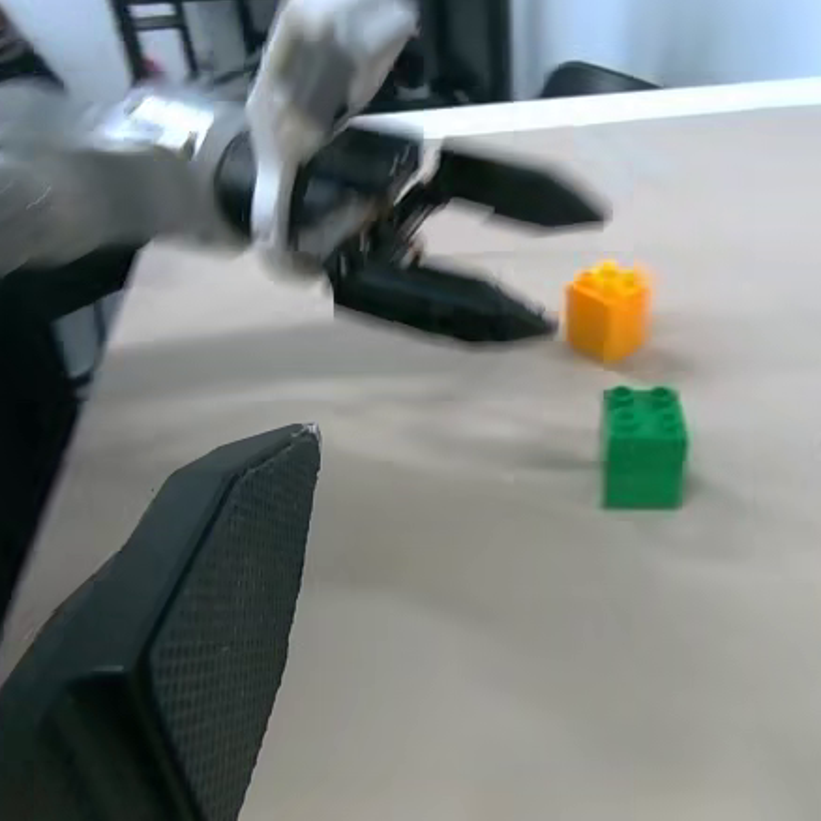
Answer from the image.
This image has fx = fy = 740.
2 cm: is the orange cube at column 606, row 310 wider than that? yep
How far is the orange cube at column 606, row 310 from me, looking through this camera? ~0.361 m
